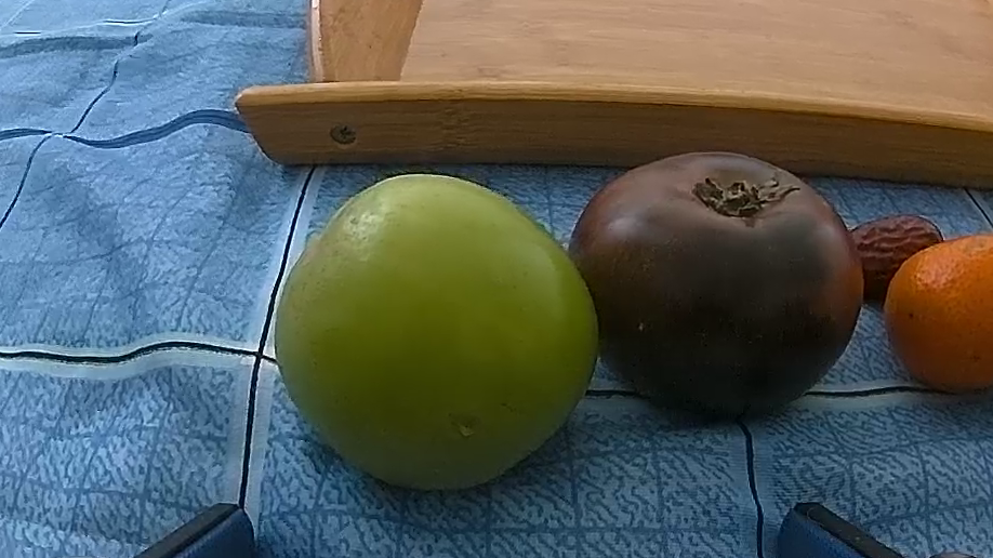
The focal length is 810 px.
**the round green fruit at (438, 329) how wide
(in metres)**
0.05 metres

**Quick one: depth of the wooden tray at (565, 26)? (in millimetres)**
302 millimetres

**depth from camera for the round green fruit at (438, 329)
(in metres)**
0.13 metres

